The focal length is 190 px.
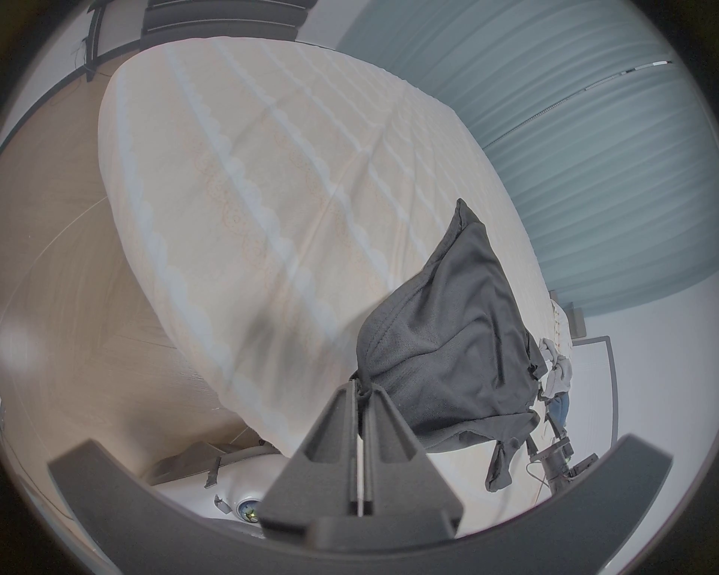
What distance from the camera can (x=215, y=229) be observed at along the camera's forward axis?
107 mm

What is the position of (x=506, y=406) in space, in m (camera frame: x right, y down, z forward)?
(0.252, 0.205, 0.245)

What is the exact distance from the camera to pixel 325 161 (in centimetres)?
17.0

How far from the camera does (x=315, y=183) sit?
0.159 meters

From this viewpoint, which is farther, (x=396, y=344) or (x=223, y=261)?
(x=396, y=344)

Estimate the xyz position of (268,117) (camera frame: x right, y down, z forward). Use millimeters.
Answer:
(-90, -168, 143)

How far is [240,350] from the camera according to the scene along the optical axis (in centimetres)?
10.5

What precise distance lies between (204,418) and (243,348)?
0.469 metres

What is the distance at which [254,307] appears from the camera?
114 millimetres

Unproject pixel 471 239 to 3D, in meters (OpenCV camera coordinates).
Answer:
(0.179, -0.076, 0.276)

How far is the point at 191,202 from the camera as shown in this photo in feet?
0.327

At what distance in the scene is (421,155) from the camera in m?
0.288

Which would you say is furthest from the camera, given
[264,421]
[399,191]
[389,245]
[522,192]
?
[522,192]

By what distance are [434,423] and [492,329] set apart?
7.16 inches

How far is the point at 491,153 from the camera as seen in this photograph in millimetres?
1045

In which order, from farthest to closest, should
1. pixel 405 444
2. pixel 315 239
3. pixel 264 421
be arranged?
pixel 315 239 → pixel 264 421 → pixel 405 444

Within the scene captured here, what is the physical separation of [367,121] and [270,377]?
32.5 cm

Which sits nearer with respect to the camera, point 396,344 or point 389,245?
point 396,344

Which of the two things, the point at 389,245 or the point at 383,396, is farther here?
the point at 389,245

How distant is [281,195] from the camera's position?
0.138 metres

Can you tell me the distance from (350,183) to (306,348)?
0.518 ft

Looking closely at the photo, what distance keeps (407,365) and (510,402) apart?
0.900 ft

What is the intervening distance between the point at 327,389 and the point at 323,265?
9.2cm
